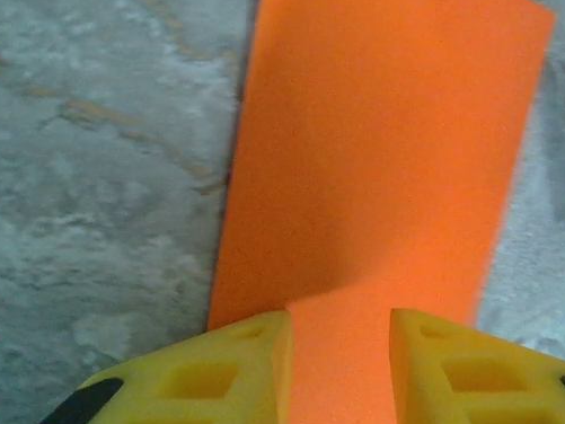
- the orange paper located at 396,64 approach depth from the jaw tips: 0.024 m
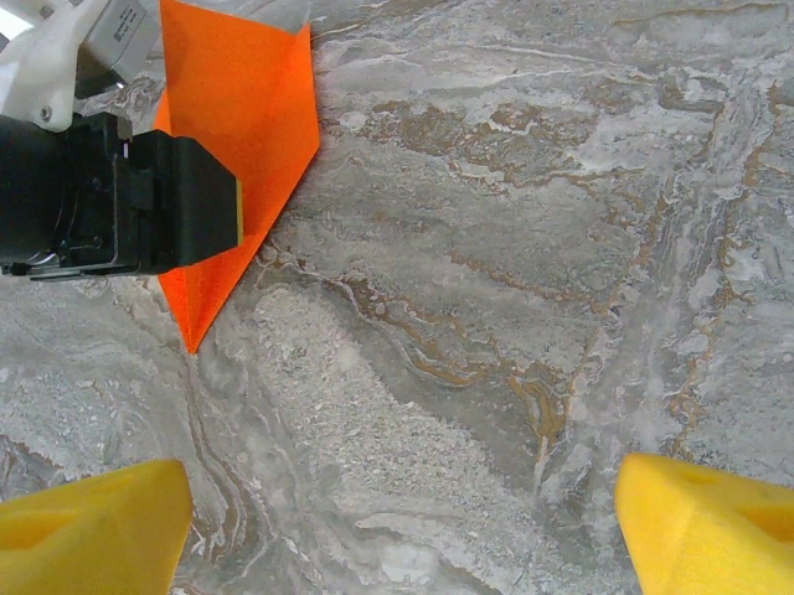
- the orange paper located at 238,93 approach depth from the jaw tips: 0.238 m
